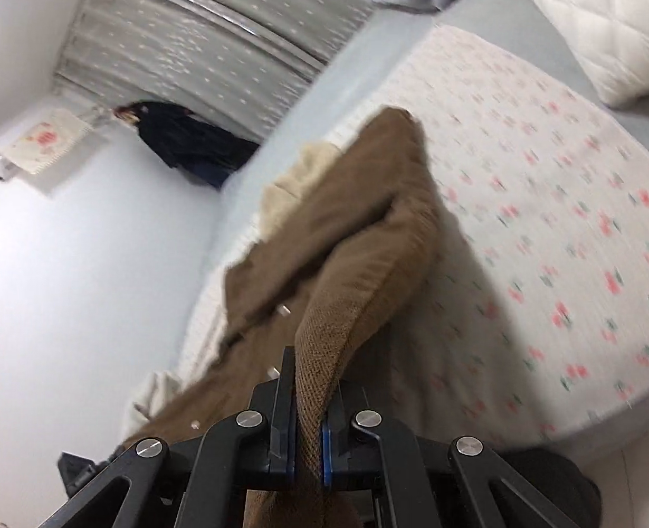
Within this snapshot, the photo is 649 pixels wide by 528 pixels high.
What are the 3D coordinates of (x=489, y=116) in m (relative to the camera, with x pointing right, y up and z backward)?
(0.196, 0.172, -0.319)

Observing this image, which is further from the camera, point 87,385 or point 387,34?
point 87,385

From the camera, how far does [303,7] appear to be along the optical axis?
1782 millimetres

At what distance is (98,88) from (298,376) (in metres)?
3.21

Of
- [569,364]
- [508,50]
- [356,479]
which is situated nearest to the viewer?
[356,479]

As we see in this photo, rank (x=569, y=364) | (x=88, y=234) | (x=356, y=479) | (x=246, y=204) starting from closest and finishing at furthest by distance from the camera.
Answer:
(x=356, y=479)
(x=569, y=364)
(x=246, y=204)
(x=88, y=234)

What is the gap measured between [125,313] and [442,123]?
6.071 feet

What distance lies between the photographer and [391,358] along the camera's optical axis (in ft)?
0.87

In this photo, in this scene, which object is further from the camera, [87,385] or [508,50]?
[87,385]

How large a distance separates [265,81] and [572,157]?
8.005 feet

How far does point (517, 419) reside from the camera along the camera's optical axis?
6.60 inches

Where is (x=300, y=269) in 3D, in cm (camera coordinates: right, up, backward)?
(-3.0, -0.6, -40.9)

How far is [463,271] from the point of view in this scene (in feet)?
0.87

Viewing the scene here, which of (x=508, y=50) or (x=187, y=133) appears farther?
(x=187, y=133)

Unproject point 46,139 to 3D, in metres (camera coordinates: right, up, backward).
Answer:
(-2.030, 0.941, -1.607)

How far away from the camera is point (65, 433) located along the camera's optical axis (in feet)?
3.42

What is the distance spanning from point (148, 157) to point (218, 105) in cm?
72.0

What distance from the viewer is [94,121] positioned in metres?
2.11

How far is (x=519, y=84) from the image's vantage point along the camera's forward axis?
293mm

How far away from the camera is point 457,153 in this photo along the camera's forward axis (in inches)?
13.52

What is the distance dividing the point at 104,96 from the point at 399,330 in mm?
3135

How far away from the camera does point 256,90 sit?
221.2cm

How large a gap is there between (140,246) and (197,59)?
1.50m
